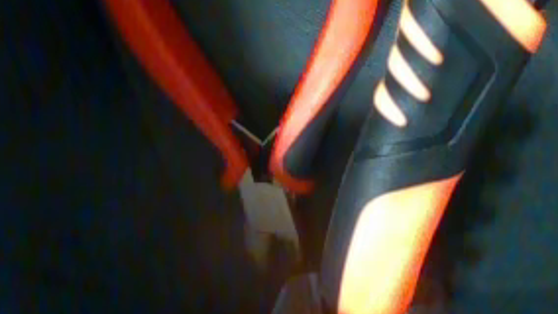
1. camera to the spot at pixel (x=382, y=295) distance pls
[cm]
8.2
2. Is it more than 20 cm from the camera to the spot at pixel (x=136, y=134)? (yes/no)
No
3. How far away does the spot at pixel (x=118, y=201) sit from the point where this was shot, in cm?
16.1
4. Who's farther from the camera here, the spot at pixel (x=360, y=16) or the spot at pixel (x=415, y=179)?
spot at pixel (x=360, y=16)
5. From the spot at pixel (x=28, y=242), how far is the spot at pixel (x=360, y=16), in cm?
8.1
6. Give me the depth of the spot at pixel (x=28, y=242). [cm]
13.6
